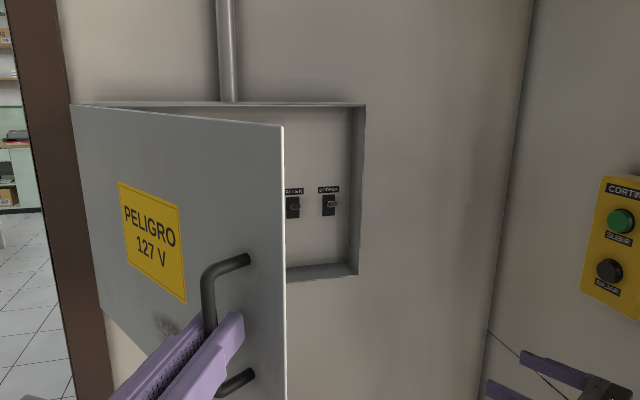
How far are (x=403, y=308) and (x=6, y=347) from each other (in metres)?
2.646

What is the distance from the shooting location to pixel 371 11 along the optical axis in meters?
0.704

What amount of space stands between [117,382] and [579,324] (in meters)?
0.875

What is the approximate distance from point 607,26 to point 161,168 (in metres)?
0.720

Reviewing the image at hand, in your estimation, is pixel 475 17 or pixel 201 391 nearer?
pixel 201 391

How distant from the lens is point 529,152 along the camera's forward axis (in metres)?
0.819

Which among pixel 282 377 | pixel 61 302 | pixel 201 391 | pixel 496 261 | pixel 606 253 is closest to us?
pixel 201 391

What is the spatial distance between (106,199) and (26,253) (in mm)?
4147

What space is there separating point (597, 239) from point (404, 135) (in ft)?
1.202

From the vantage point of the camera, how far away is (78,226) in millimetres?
658

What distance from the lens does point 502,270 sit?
0.918m

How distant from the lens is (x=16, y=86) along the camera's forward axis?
198.27 inches

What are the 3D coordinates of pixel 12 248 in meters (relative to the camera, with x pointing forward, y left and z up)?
(3.856, 2.993, -0.472)

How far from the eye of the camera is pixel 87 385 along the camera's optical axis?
734mm

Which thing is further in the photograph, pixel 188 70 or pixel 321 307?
pixel 321 307

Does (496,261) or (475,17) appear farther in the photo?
(496,261)

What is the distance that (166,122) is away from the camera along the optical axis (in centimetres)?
34.0

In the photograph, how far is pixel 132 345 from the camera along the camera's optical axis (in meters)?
0.749

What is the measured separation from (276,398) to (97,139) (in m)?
0.360

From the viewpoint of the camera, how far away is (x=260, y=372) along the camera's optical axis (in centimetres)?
31.0

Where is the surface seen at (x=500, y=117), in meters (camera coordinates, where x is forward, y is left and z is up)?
(0.830, -0.378, 0.173)

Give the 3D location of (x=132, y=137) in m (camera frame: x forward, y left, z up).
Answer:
(0.396, 0.187, 0.062)

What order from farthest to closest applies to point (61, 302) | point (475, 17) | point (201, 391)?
point (475, 17) → point (61, 302) → point (201, 391)
